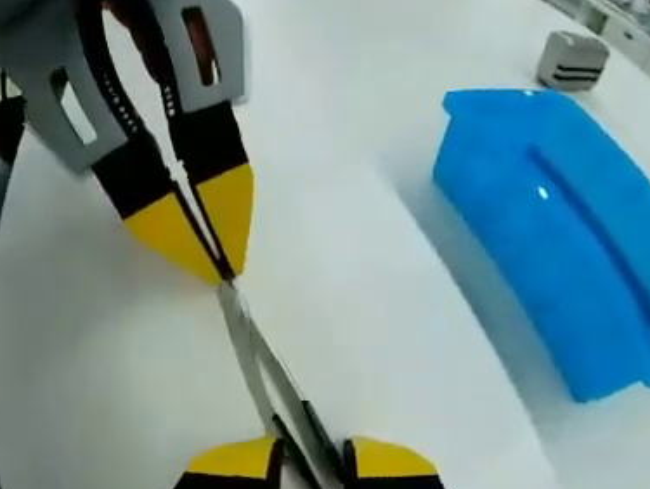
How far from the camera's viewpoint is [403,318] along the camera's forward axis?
155mm

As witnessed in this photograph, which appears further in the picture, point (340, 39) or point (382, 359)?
point (340, 39)

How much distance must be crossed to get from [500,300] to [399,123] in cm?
13.7

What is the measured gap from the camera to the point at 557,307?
13.9cm

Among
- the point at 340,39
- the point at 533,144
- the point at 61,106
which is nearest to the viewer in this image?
the point at 61,106

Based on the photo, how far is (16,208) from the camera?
0.173 m

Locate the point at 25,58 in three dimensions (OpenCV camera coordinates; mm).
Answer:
(-87, -57, 71)

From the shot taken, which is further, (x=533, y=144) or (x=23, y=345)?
(x=533, y=144)

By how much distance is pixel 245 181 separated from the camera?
12.6cm

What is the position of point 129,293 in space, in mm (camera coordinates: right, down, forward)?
(-89, 22, 150)

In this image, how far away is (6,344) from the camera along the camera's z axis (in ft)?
0.409

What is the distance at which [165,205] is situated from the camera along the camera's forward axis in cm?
11.8

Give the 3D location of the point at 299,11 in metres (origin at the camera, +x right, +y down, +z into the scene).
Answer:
(-0.027, -0.274, 0.368)

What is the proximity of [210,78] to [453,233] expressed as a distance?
0.456 feet

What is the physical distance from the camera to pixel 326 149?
0.704 feet

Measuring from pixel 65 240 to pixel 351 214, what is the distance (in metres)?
0.156

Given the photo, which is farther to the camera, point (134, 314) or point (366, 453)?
point (134, 314)

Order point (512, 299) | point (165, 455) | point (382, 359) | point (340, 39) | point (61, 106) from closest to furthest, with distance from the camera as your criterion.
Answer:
1. point (61, 106)
2. point (165, 455)
3. point (382, 359)
4. point (512, 299)
5. point (340, 39)

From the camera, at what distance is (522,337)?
0.502 feet

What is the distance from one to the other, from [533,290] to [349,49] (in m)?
0.264

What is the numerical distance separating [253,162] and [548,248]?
0.159 meters

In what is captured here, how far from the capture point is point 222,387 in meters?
0.131

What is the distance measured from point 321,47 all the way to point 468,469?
33.3 centimetres
